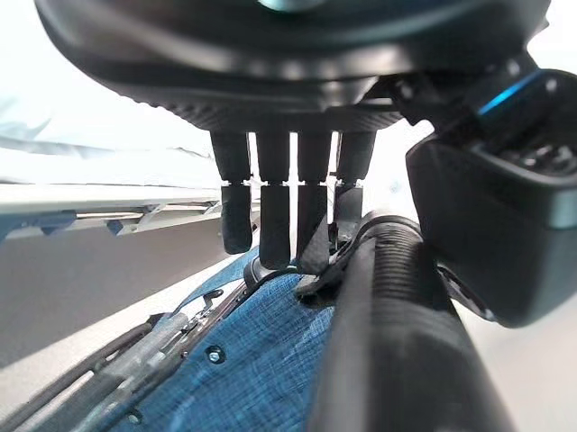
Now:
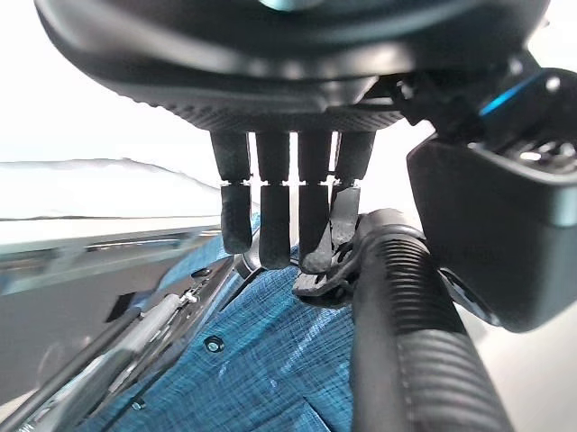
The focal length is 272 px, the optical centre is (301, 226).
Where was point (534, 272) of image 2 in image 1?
on the gripper
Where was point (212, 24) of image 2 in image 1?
on the gripper
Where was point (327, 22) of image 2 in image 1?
on the gripper
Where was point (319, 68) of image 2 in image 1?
on the gripper
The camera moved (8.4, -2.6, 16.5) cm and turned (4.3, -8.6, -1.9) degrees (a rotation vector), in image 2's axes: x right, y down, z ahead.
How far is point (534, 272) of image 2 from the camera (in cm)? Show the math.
Match in image 1: it moves with the camera, so can't triangulate
Depth by eye ≈ 5.5 cm
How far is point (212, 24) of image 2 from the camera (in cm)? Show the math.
Match in image 1: it moves with the camera, so can't triangulate
Depth by eye ≈ 4.7 cm
